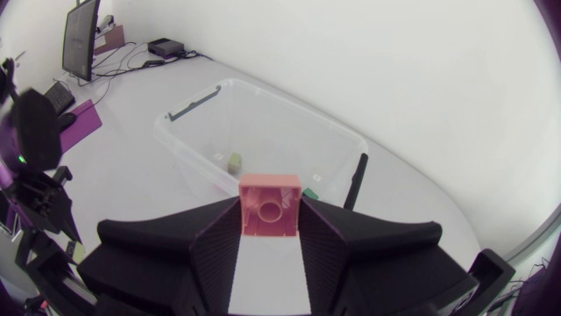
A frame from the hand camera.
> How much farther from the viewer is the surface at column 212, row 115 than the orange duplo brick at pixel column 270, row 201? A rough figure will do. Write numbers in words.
Two hundred sixty-eight millimetres.
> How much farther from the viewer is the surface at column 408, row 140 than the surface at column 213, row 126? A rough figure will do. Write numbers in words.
One hundred thirty-nine millimetres.
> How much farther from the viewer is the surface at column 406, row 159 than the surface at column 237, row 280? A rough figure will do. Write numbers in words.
Two hundred eighty-four millimetres.
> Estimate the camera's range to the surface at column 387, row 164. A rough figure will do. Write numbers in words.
Five hundred twenty-six millimetres.
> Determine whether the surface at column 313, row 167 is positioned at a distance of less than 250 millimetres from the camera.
No.
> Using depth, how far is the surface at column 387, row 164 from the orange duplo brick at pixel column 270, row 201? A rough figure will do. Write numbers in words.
Five hundred fifty millimetres.
